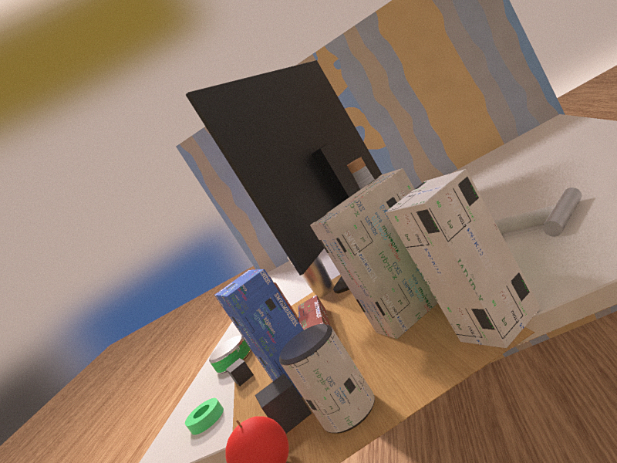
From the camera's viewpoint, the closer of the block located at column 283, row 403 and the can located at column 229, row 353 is the block.
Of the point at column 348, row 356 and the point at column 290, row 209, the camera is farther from the point at column 290, row 209.
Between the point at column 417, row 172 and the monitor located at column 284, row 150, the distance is 65.3 centimeters.
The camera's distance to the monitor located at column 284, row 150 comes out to 90.3 centimeters.
